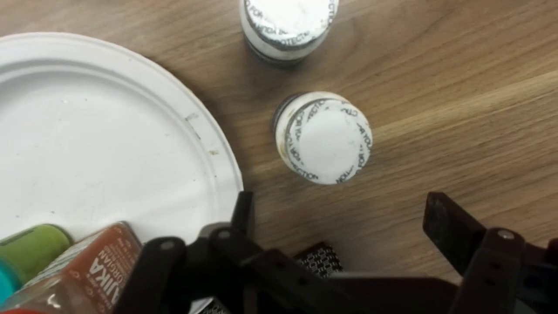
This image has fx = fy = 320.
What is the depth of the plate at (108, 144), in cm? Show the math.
Actual size ≈ 12.1 cm
Edges: (120, 220), (122, 46)
Apparent size = sqrt((122 - 120)^2 + (220 - 46)^2) = 174 px
Depth = focal length * actual size / apparent size = 320 * 12.1 / 174 = 22.3 cm
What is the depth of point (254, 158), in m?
0.230
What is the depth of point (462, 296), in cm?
7.7
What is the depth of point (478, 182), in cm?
24.6
